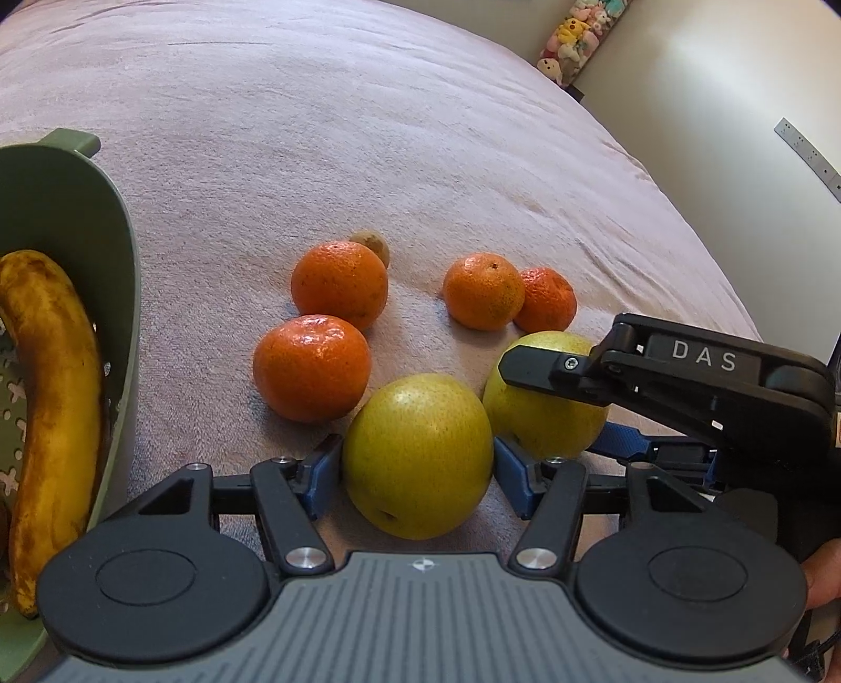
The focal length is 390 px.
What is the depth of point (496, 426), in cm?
18.2
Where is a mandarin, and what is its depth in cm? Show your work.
Location: (310, 366)
Endpoints: (312, 315), (312, 423)
Span in the image = 423 - 315 = 108 px
Real span ≈ 4.3 cm
Depth = focal length * real span / span in the image = 390 * 4.3 / 108 = 15.5 cm
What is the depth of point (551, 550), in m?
0.06
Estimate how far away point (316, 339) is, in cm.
14.8
